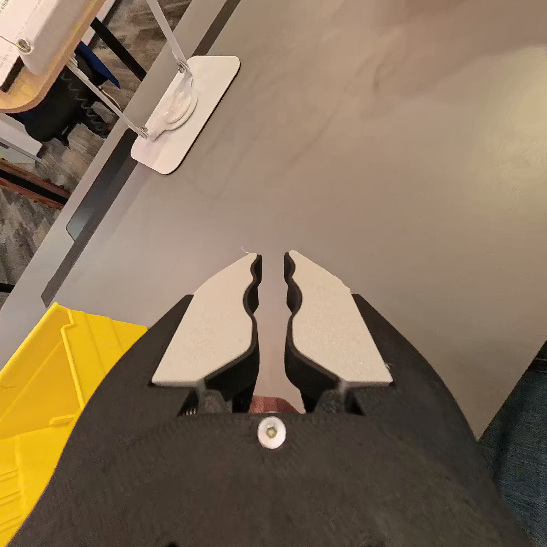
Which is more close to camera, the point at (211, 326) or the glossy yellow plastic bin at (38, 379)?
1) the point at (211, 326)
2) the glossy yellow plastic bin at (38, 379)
1
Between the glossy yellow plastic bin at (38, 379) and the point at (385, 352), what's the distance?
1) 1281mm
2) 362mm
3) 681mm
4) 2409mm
2
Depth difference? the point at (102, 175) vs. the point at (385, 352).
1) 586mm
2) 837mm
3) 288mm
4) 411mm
4
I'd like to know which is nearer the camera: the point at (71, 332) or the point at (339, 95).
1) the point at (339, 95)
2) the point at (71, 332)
2
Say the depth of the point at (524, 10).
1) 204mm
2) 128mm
1
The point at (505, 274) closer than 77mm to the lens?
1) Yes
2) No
2
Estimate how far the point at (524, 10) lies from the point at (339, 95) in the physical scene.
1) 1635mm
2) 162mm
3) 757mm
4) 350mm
2
